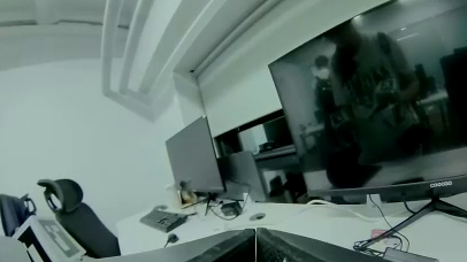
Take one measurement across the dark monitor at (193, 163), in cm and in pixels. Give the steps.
Actual size ≈ 35.4 cm
Edge pixels: (185, 127), (201, 192)
Apparent size = sqrt((201 - 185)^2 + (192 - 127)^2) = 67 px
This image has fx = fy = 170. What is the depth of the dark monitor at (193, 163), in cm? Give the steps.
Depth = focal length * actual size / apparent size = 170 * 35.4 / 67 = 89.8 cm
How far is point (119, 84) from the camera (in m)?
1.423
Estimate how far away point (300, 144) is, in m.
0.411
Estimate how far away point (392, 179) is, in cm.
28.9
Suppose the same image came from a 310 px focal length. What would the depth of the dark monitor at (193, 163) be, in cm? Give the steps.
Depth = focal length * actual size / apparent size = 310 * 35.4 / 67 = 163.8 cm
